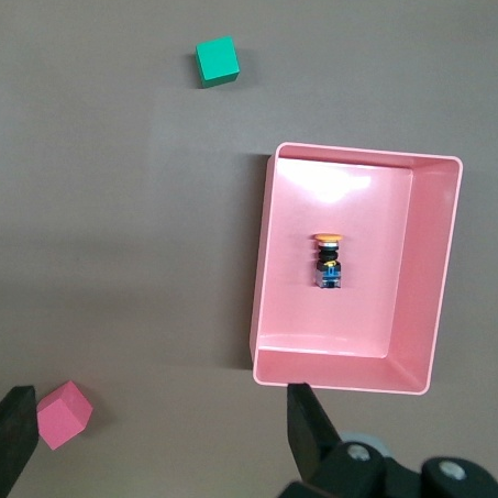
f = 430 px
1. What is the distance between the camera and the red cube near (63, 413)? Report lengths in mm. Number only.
618
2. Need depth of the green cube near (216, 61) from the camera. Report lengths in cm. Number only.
57.2
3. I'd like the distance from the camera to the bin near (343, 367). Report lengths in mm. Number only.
639
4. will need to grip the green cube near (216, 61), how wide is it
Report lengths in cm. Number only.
5.5
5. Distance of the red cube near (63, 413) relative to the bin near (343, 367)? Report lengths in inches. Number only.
16.6
